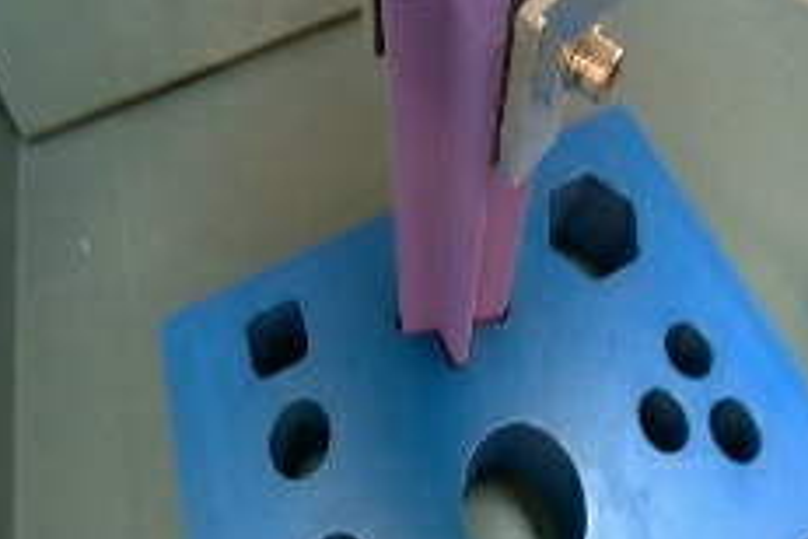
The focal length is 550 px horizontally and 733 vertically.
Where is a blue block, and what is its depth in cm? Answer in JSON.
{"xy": [694, 477], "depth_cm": 18.9}
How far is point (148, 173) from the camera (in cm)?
31.8
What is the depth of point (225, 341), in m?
0.215
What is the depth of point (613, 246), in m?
0.261
